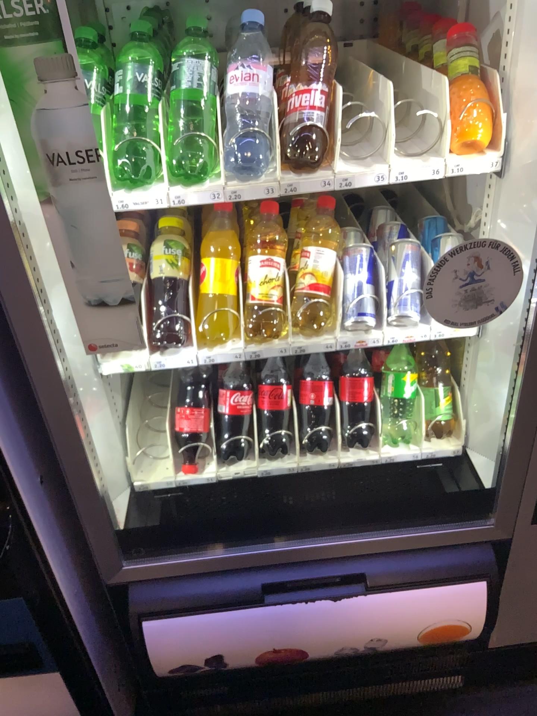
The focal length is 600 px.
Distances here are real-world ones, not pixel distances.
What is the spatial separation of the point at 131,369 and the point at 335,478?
459 mm

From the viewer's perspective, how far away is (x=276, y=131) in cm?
88

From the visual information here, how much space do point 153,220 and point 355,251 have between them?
1.20 feet

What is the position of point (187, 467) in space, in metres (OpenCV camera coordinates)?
(-0.15, 0.22, 1.13)

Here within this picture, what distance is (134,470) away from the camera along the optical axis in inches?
45.9

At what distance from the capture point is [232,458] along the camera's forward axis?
47.0 inches

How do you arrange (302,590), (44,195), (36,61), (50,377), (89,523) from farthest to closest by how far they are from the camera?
(302,590) → (89,523) → (50,377) → (44,195) → (36,61)

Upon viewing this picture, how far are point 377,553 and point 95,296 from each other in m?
0.64

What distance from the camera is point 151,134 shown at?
88 centimetres

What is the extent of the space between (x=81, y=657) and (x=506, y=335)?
0.87 m

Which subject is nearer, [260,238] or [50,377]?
[50,377]

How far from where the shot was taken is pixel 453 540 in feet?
3.36

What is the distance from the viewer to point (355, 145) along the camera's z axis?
950mm

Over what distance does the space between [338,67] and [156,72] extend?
335 millimetres

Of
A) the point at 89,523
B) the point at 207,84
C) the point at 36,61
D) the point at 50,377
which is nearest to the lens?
the point at 36,61

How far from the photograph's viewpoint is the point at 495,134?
84 cm

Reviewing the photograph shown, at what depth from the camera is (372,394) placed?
3.72 ft

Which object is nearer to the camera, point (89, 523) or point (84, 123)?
point (84, 123)

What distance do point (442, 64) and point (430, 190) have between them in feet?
1.03

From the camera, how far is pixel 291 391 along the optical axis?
116 cm

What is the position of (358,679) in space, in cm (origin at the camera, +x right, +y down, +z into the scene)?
(19, 71, 129)

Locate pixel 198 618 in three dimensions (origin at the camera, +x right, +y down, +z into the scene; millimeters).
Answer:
(-114, 443, 991)

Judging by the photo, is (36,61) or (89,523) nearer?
(36,61)
